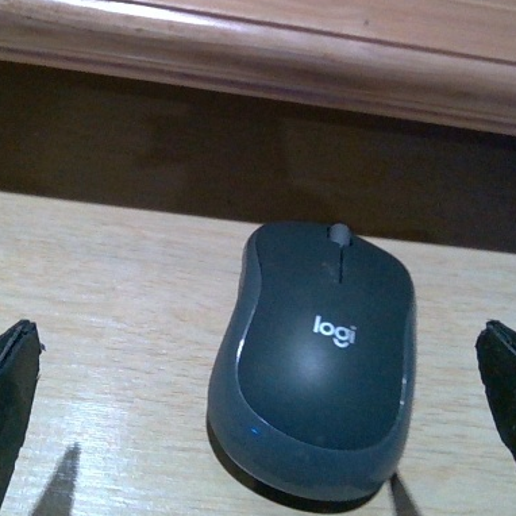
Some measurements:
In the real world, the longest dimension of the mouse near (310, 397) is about 8.2 centimetres.
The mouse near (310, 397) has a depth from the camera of 13.5 centimetres.
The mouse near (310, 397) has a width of 5.4 centimetres.
